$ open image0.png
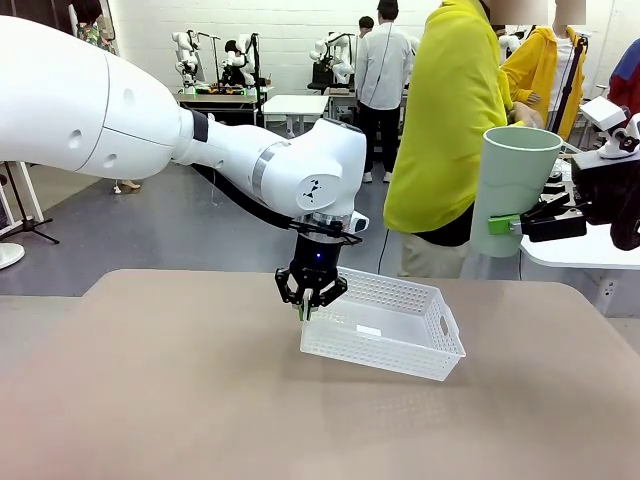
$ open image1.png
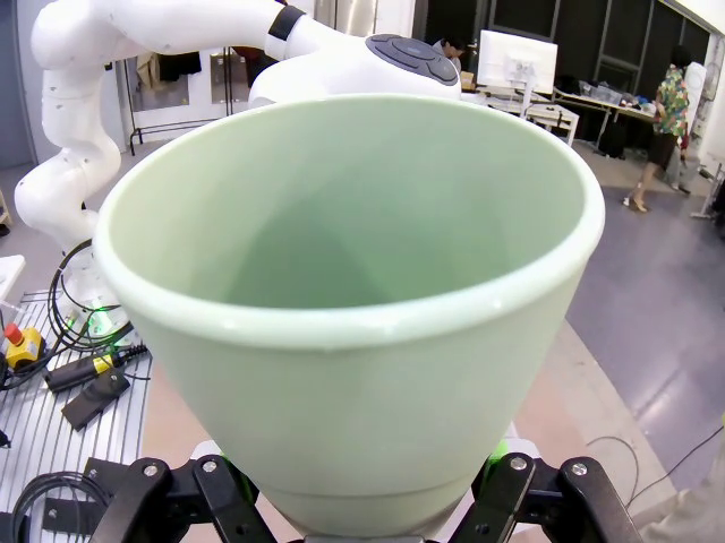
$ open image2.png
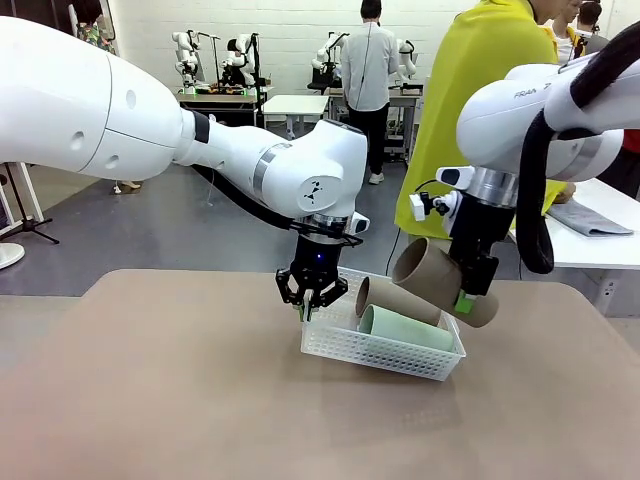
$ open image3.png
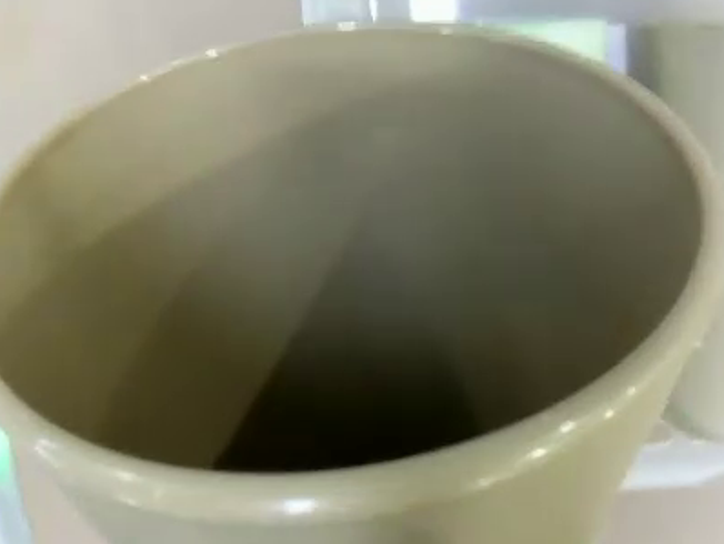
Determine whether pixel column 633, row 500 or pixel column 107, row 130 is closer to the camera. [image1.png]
Pixel column 633, row 500.
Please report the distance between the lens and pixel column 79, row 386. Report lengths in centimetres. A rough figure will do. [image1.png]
Roughly 66 centimetres.
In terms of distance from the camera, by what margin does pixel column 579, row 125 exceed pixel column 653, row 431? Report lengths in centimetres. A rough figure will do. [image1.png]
Roughly 277 centimetres.
